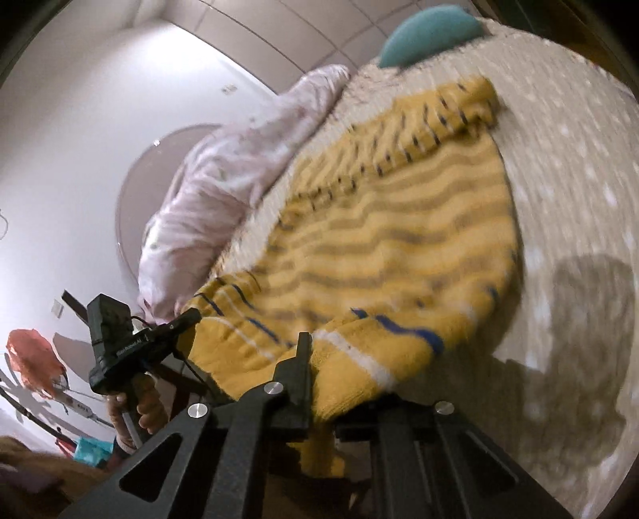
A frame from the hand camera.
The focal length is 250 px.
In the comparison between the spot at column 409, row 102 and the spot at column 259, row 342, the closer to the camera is the spot at column 259, row 342.
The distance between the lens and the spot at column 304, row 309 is 9.2 inches.
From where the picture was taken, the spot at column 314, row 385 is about 3.4 inches away.
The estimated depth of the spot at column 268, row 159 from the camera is 29.1 inches.
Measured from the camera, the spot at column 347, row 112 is 26.7 inches away.
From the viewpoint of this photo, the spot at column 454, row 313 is 4.3 inches away.
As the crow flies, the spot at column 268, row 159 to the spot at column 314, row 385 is 31.2 inches.
